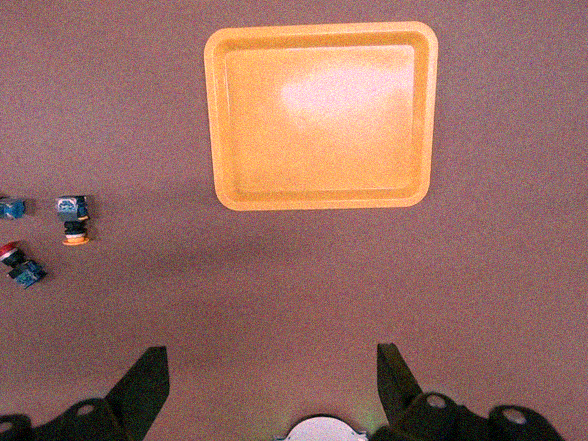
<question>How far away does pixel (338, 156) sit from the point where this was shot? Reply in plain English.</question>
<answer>The distance from the camera to pixel (338, 156) is 0.562 m.</answer>
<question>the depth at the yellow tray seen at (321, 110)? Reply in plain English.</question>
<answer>Along the camera's viewing axis, the yellow tray seen at (321, 110) is 0.544 m out.</answer>
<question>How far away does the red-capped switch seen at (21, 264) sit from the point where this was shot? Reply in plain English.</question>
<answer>The distance from the camera to the red-capped switch seen at (21, 264) is 0.603 m.</answer>
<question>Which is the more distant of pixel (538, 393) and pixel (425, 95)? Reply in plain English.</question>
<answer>Of the two, pixel (538, 393) and pixel (425, 95), the farther is pixel (538, 393).</answer>
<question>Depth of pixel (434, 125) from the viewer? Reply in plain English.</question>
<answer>The distance from the camera to pixel (434, 125) is 0.546 m.</answer>
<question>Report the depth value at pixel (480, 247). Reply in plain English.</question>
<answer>The distance between the lens and pixel (480, 247) is 0.594 m.</answer>
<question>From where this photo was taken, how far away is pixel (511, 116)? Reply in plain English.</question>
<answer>The distance between the lens and pixel (511, 116) is 0.539 m.</answer>
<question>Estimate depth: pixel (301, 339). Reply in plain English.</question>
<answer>The camera depth at pixel (301, 339) is 0.649 m.</answer>
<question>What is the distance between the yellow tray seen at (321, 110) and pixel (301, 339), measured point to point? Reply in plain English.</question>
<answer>The real-world distance between the yellow tray seen at (321, 110) and pixel (301, 339) is approximately 0.400 m.</answer>
